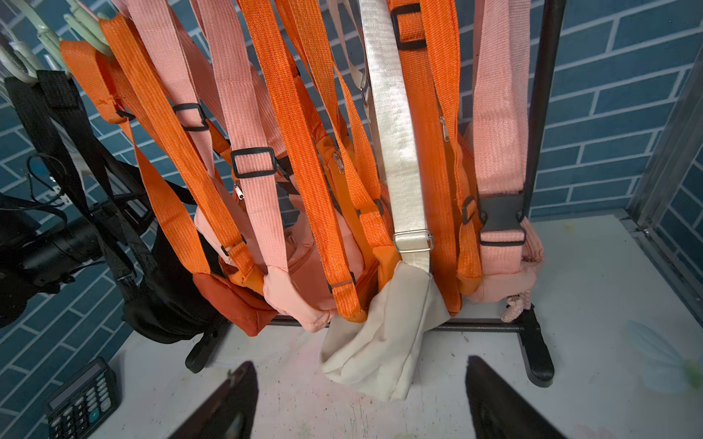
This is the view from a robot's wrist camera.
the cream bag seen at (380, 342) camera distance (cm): 28.0
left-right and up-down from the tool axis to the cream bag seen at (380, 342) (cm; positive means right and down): (2.8, 14.6)
